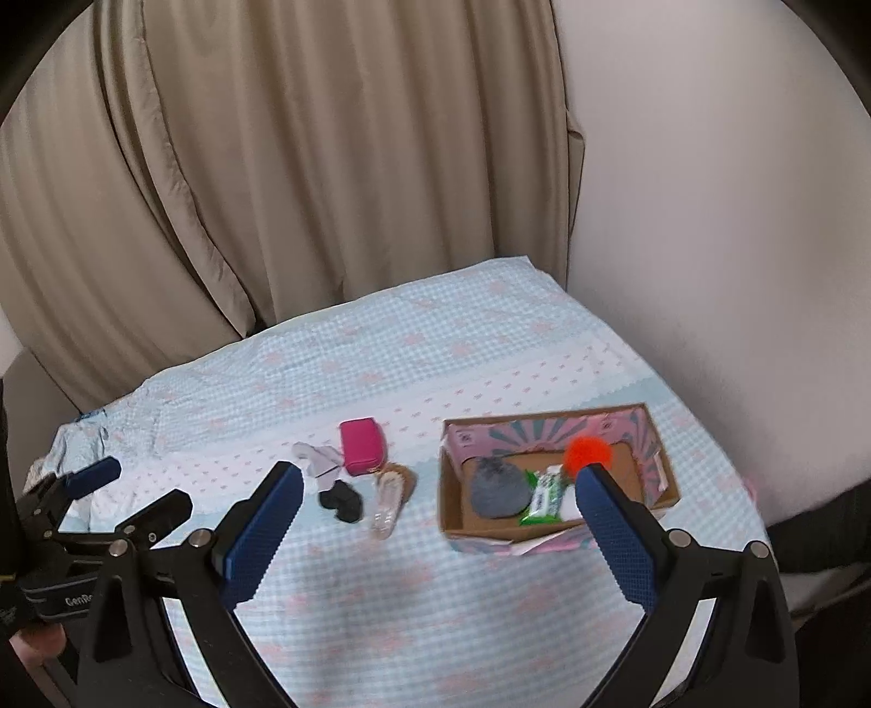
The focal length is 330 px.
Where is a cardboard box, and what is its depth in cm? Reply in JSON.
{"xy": [654, 474], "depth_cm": 36.9}
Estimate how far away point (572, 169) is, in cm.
83.4
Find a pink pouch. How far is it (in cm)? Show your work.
Pixel: (362, 445)
Edges: (340, 450), (386, 443)
Size in the image = √((386 − 340)² + (450 − 443)²) = 47 px
Physical size ≈ 7.9 cm
Distance from the camera = focal length × physical size / size in the image = 330 × 7.9 / 47 = 55.5 cm
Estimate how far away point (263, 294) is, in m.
0.885
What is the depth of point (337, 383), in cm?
69.8
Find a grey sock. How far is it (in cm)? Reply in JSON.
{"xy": [319, 458], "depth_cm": 54.1}
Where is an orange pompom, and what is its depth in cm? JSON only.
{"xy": [587, 453], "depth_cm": 42.2}
